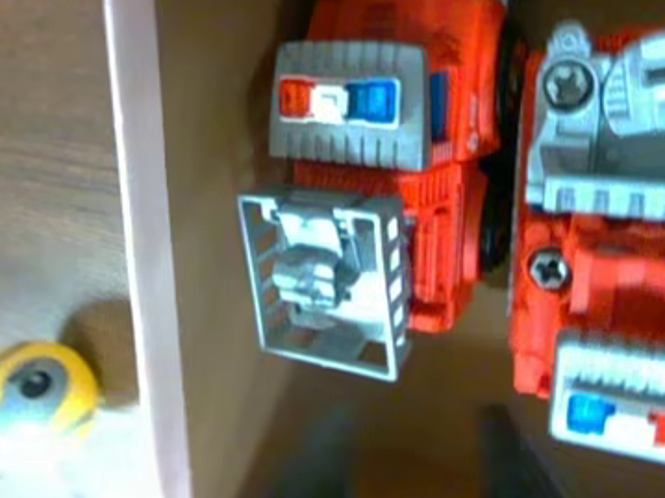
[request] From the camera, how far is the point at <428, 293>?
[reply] Along the camera's viewing axis, the point at <428, 293> is 16.1 cm out.
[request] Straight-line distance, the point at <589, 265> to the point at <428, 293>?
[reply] In the real scene, the point at <589, 265> and the point at <428, 293> are separated by 4.7 cm, point to point.
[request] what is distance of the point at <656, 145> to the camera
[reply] Seen from the camera, the point at <656, 145> lies at a depth of 12.2 cm.
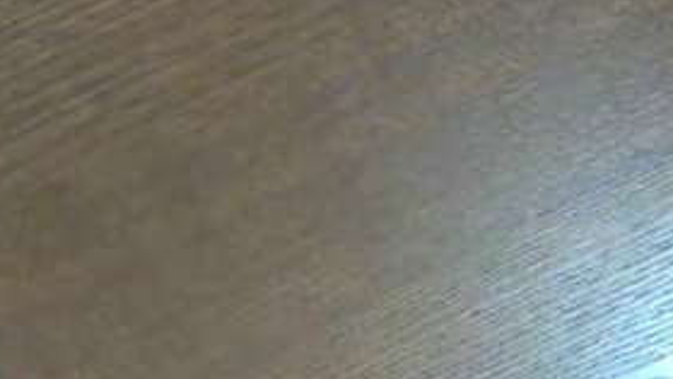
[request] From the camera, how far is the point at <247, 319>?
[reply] Along the camera's viewing axis, the point at <247, 319> is 26.1 cm out.
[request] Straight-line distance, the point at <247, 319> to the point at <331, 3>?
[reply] In the real scene, the point at <247, 319> and the point at <331, 3> are separated by 10.5 cm, point to point.
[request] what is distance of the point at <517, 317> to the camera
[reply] Seen from the camera, the point at <517, 317> lies at a depth of 26.7 cm.
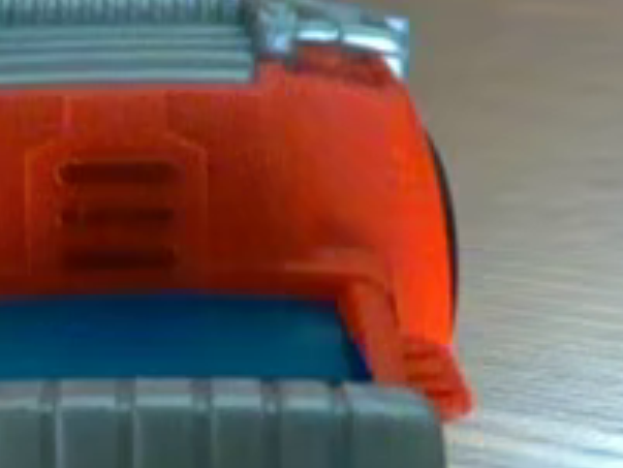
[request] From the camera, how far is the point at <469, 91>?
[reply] Along the camera's viewing axis, the point at <469, 91> is 26.7 cm out.
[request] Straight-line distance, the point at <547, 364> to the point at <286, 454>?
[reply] In the real scene, the point at <547, 364> and the point at <286, 454> are separated by 22.8 cm, point to point.
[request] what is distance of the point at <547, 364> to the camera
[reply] Seen from the camera, the point at <547, 364> lies at a depth of 28.6 cm.
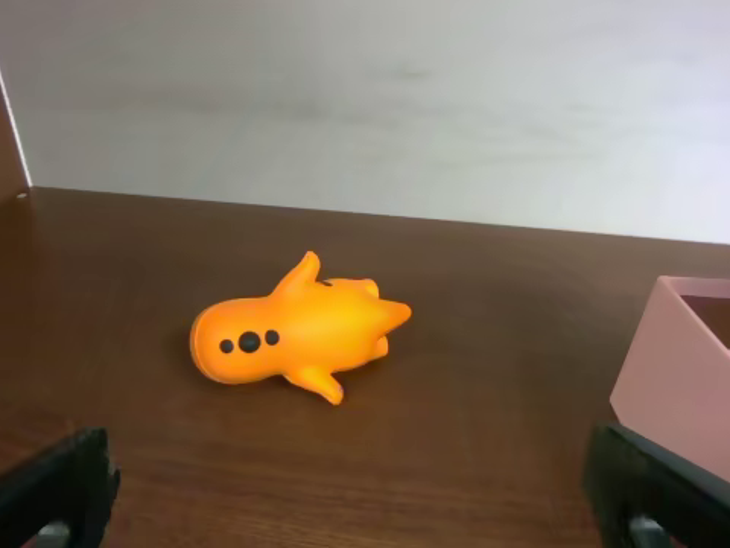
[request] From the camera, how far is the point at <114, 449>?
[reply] Along the camera's viewing axis, the point at <114, 449> is 29.8 cm out.
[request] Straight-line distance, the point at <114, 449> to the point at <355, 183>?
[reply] In the real scene, the point at <114, 449> and the point at <355, 183> are separated by 41.2 cm, point to point.
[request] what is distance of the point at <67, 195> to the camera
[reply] Seen from the camera, the point at <67, 195> lies at a depth of 65.5 cm.
